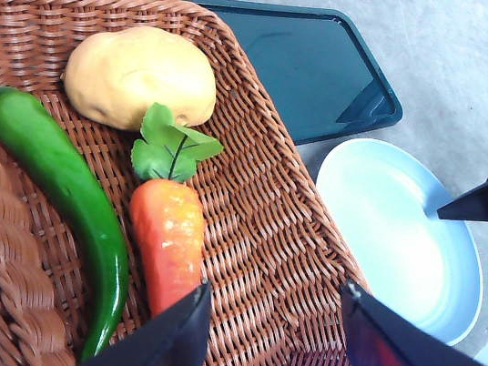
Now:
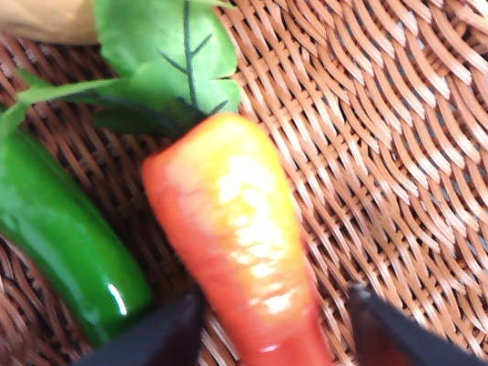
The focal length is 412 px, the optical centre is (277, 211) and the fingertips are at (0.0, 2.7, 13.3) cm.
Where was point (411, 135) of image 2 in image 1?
[262, 212]
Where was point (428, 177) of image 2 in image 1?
[268, 233]
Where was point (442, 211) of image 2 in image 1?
[272, 252]
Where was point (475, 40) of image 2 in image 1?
[292, 175]
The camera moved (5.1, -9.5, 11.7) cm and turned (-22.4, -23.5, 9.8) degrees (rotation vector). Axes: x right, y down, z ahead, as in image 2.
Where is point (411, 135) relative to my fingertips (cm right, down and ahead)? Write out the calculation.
Same point in image 1: (262, 212)
Lens distortion: small
Without the rotation = (262, 212) rotated by (22.4, 23.5, -9.8) degrees = (431, 21)
Disparity in y = 21 − 135 = -114 px
Pixels from centre = 21 − 211 = -190 px
Depth = (focal length × move down − pixels from centre × move ahead) ÷ disparity = (412 × (-9.5) − (-190) × 11.7) ÷ (-114) = (-3914 − (-2223)) ÷ (-114) = -1691 ÷ (-114) = 14.8 cm
Right of the camera = (x − centre x) × depth ÷ focal length = (411 − 277) × 14.8 ÷ 412 = 4.8 cm
Down from the camera = (y − centre y) × depth ÷ focal length = (135 − 211) × 14.8 ÷ 412 = -2.7 cm
Offset = (right, down, depth) − fingertips = (4.8, -2.7, 14.8) − (0.0, 2.7, 13.3) = (4.8, -5.4, 1.5) cm
If I closed now, would that point be between the fingertips? no
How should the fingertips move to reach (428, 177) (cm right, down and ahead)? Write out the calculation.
Same point in image 1: (268, 233)
Lens distortion: small
Without the rotation = (268, 233) rotated by (22.4, 23.5, -9.8) degrees = (441, 44)
Disparity in y = 44 − 177 = -133 px
Pixels from centre = 44 − 211 = -167 px
Depth = (focal length × move down − pixels from centre × move ahead) ÷ disparity = (412 × (-9.5) − (-167) × 11.7) ÷ (-133) = (-3914 − (-1953.9)) ÷ (-133) = -1960.1 ÷ (-133) = 14.7 cm
Right of the camera = (x − centre x) × depth ÷ focal length = (428 − 277) × 14.7 ÷ 412 = 5.4 cm
Down from the camera = (y − centre y) × depth ÷ focal length = (177 − 211) × 14.7 ÷ 412 = -1.2 cm
Offset = (right, down, depth) − fingertips = (5.4, -1.2, 14.7) − (0.0, 2.7, 13.3) = (5.4, -3.9, 1.4) cm
If I closed now, would that point be between the fingertips? no
